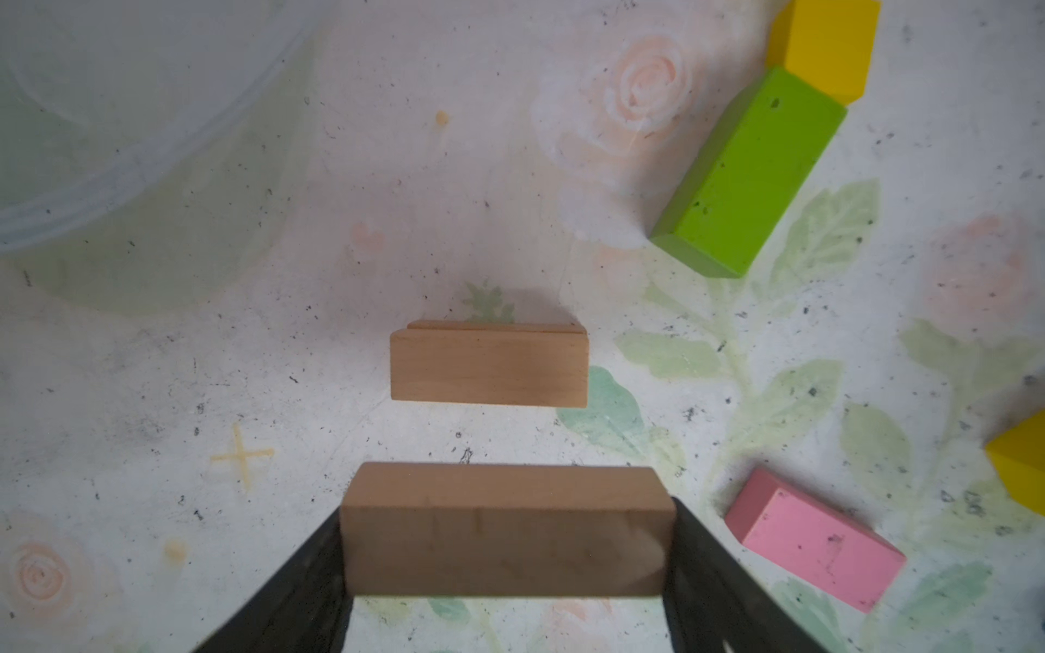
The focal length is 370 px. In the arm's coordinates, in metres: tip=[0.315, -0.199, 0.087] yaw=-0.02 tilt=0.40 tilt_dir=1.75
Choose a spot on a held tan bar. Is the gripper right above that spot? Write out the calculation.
Held tan bar: at (507, 531)
Where the gripper would land: (506, 526)
Error right in the image ~ 0.001 m
Error up in the image ~ 0.007 m
Image right, in the arm's axes = (cos(yaw), sin(yaw)) = (cos(-0.02), sin(-0.02)) = (1.000, -0.020)
Image up, in the arm's axes = (-sin(yaw), cos(yaw)) = (0.020, 1.000)
Move = error right * image right + error up * image up = 0.001 * (1.000, -0.020) + 0.007 * (0.020, 1.000) = (0.001, 0.007) m
New position = tip + move = (0.315, -0.199) + (0.001, 0.007) = (0.316, -0.192) m
Distance to move = sqrt(0.001**2 + 0.007**2) = 0.007 m
Lined up (within 0.02 m)? 0.007 < 0.02, so yes
